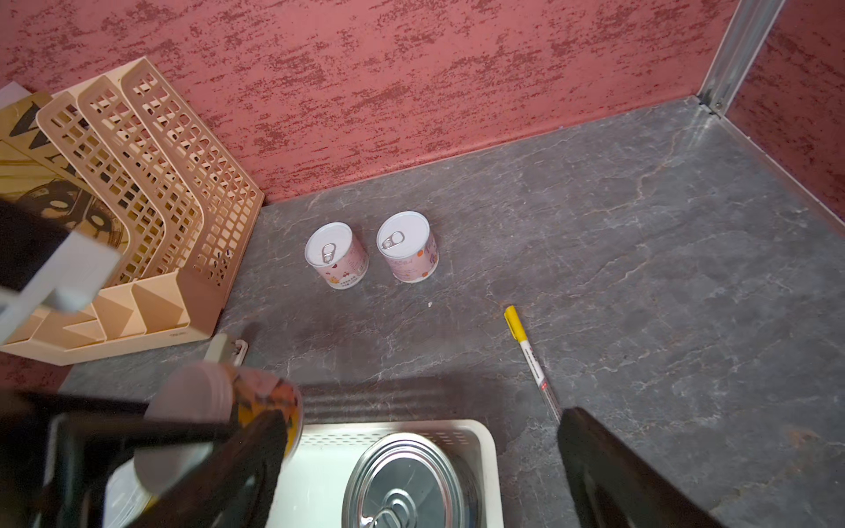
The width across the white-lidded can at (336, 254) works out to 9.6 centimeters.
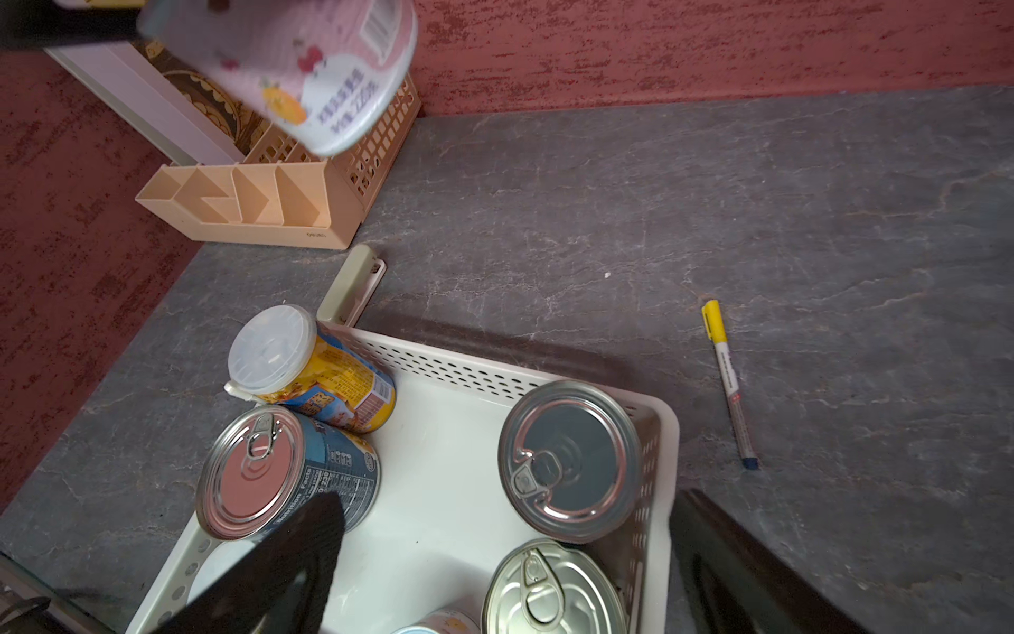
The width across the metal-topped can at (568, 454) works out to 8.3 centimeters.
